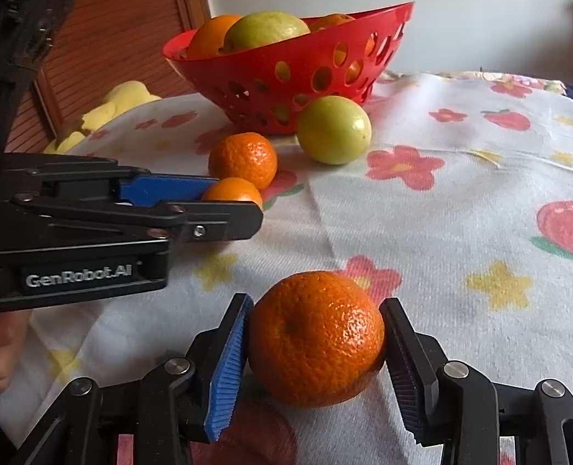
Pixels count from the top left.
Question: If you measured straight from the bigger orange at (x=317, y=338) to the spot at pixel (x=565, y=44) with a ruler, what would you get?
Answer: about 231.9 cm

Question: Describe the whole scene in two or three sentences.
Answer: A small orange fruit sits between the black and blue jaws of a gripper on a white cloth with a floral print. Another gripper part marked "GenRobot.AI" reaches in from the left, with two more orange fruits and a yellow-green fruit beyond it. At the back is a red bowl with holes in its sides, filled with more fruit.

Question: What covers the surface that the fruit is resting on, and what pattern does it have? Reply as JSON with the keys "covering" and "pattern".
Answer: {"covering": "white cloth", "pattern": "red and yellow flowers and red fruit shapes"}

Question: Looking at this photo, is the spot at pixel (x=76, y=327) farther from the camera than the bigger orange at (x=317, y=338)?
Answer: yes

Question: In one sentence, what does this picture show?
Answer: It shows a gripper with its jaws around a small orange fruit on a patterned cloth, with more fruit and a red bowl in the background.

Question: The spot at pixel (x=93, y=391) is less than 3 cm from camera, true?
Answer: no

